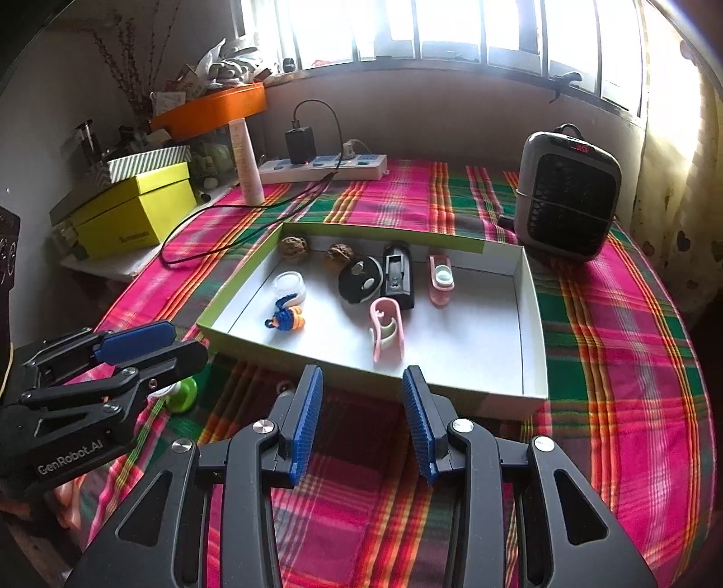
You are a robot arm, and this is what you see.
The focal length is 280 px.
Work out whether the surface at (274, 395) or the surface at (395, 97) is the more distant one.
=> The surface at (395, 97).
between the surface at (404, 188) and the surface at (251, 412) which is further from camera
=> The surface at (404, 188).
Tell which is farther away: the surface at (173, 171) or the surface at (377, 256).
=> The surface at (173, 171).
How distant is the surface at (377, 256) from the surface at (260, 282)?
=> 4.6 inches.
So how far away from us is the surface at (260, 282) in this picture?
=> 10.1 inches.
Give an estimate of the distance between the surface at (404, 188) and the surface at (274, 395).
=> 13.5 inches.
